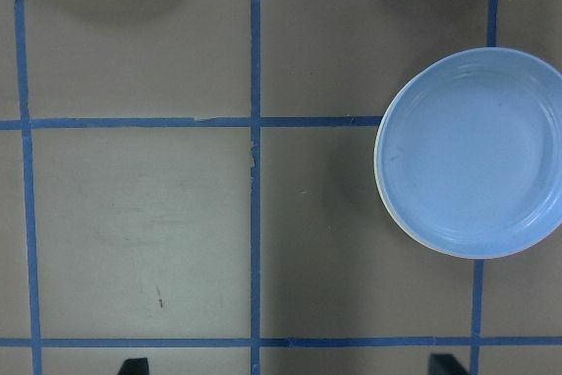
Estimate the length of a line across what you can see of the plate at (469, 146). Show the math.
Real size ≈ 20.5 cm
Edges: (468, 50), (468, 257)
Apparent size = 257 - 50 = 207 px
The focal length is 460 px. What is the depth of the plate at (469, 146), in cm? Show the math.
Depth = focal length × real size / apparent size = 460 × 20.5 / 207 = 45.6 cm
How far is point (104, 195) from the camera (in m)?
0.486
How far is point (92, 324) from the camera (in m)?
0.502
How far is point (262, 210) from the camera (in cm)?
48.7
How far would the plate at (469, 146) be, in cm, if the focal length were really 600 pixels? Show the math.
Depth = focal length × real size / apparent size = 600 × 20.5 / 207 = 59.4 cm
